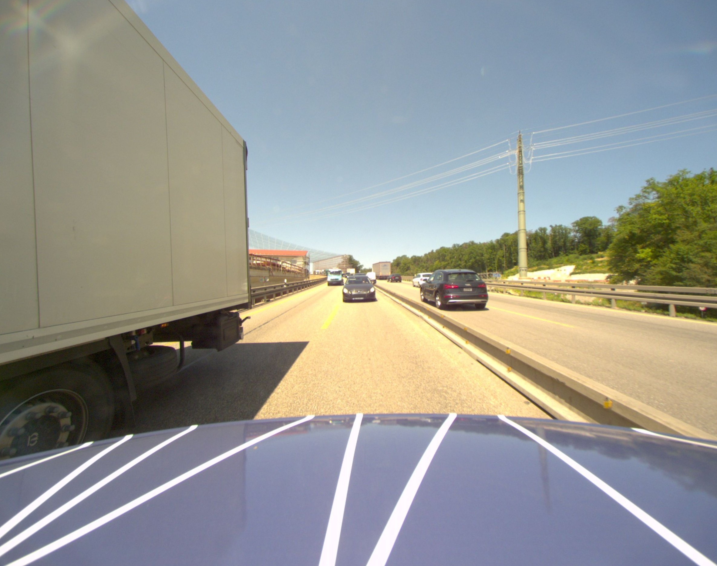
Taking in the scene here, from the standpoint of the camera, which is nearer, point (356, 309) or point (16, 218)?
point (16, 218)

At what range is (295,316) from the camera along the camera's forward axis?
11164 mm

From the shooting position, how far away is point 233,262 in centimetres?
441

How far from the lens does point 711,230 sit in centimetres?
3590

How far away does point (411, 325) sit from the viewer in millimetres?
8464

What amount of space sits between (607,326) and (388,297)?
11285 mm

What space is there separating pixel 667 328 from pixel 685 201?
202 feet

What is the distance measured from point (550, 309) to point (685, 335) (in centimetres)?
464

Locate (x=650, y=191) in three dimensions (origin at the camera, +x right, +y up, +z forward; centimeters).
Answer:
(5312, 1680, 4968)

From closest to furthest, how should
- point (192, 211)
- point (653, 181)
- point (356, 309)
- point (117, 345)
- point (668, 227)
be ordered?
point (117, 345) → point (192, 211) → point (356, 309) → point (668, 227) → point (653, 181)

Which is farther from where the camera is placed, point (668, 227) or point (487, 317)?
point (668, 227)

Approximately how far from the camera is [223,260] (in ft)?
13.4

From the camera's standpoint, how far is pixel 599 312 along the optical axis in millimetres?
10297

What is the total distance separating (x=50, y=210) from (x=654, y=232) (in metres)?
68.7

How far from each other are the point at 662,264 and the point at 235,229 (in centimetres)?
5947

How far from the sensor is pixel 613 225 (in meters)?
57.7

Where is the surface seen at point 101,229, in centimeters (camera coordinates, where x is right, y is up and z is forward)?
(-202, 42, 216)

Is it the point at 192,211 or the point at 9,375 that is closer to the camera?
the point at 9,375

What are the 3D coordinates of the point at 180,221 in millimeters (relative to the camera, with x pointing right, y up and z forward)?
(-2025, 705, 3133)

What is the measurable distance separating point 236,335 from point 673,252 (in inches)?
2285

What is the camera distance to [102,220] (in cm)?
218

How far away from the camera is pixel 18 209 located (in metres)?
1.64

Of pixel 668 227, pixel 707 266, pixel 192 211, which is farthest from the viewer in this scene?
pixel 668 227
